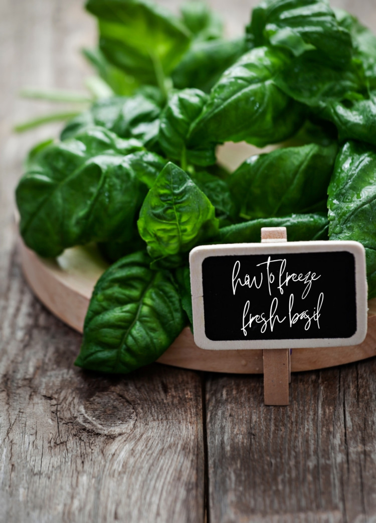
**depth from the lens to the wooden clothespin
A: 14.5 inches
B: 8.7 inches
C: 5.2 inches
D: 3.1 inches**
A: 14.5 inches

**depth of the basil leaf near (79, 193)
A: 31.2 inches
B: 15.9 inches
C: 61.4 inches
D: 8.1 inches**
B: 15.9 inches

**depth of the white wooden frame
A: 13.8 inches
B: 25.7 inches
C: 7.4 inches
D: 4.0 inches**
A: 13.8 inches

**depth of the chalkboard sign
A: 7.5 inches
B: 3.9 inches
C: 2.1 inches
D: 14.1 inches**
D: 14.1 inches

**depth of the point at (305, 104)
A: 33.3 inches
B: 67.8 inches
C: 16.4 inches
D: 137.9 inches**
C: 16.4 inches

